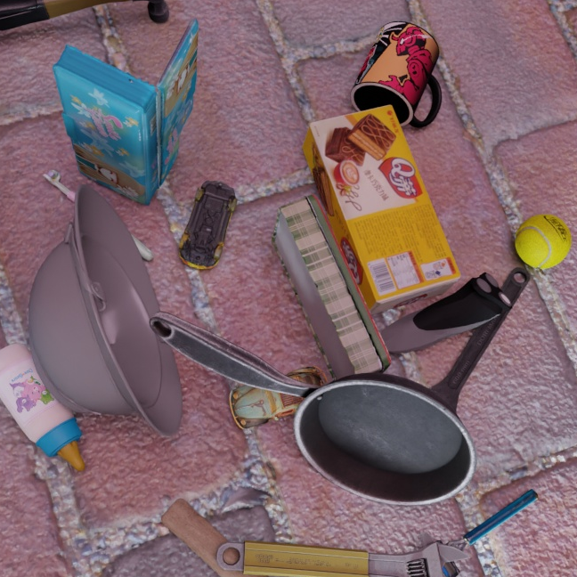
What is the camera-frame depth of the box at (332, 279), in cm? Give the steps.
Edge pixels: (286, 204), (365, 372)
Actual size across the view ≈ 20.2 cm
Size in the image = √((365 − 286)² + (372 − 204)²) = 186 px
Focal length ≈ 820 px
Distance from the camera = focal length × actual size ÷ size in the image = 820 × 20.2 ÷ 186 = 89.1 cm
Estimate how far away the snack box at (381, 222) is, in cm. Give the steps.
Edge pixels: (338, 115), (414, 299)
Actual size across the view ≈ 23.4 cm
Size in the image = √((414 − 338)² + (299 − 115)²) = 199 px
Distance from the camera = focal length × actual size ÷ size in the image = 820 × 23.4 ÷ 199 = 96.4 cm
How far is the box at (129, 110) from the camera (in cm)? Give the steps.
Edge pixels: (194, 20), (142, 203)
Actual size across the view ≈ 19.8 cm
Size in the image = √((194 − 142)² + (203 − 20)²) = 190 px
Distance from the camera = focal length × actual size ÷ size in the image = 820 × 19.8 ÷ 190 = 85.5 cm
